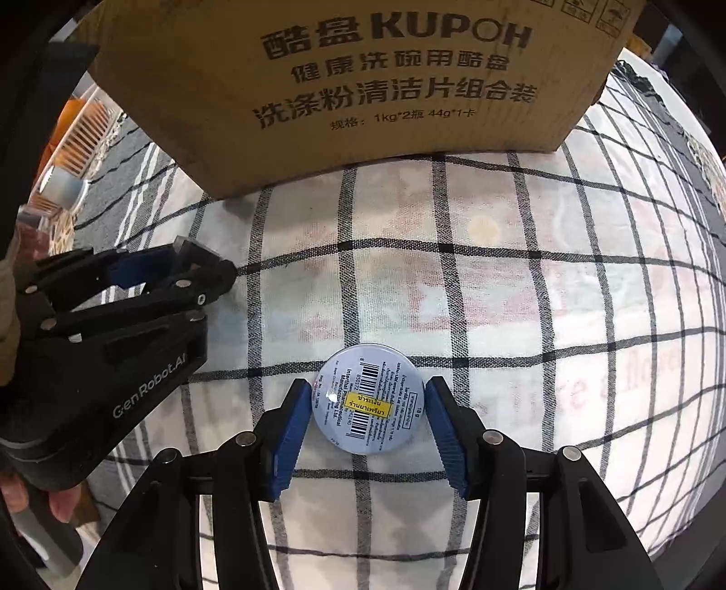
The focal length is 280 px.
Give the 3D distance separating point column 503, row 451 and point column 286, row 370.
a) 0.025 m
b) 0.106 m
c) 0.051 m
b
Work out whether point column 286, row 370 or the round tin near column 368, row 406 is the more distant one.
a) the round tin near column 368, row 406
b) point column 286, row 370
b
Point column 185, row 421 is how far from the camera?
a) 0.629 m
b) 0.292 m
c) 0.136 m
c
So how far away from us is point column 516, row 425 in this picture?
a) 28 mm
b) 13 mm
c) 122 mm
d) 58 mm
c
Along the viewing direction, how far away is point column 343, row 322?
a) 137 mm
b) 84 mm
a
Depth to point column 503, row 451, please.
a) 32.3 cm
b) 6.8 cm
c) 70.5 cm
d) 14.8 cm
b
